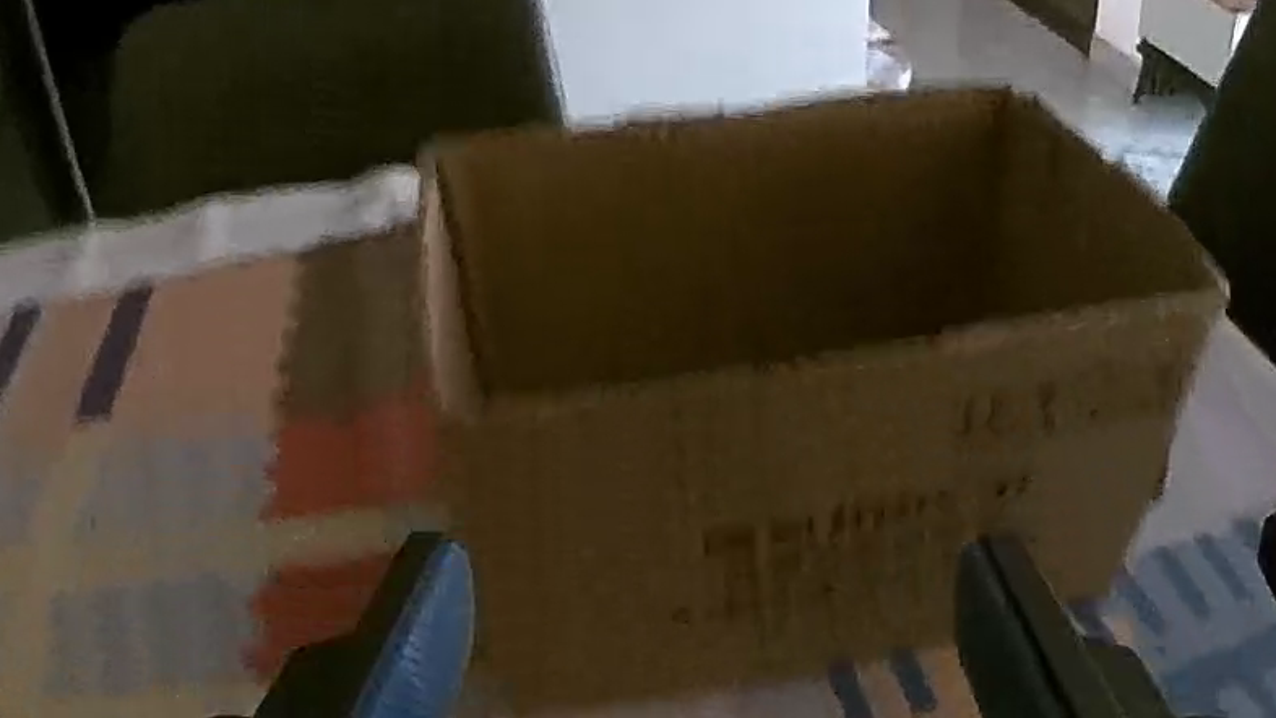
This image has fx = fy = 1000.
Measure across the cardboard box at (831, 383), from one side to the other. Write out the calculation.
True size ~ 20.2 cm
Opposite edges: (804, 105), (859, 655)
Apparent size = sqrt((859 - 804)**2 + (655 - 105)**2) = 553 px
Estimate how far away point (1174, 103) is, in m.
2.55
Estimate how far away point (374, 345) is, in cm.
51.2
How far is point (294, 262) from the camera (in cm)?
58.3
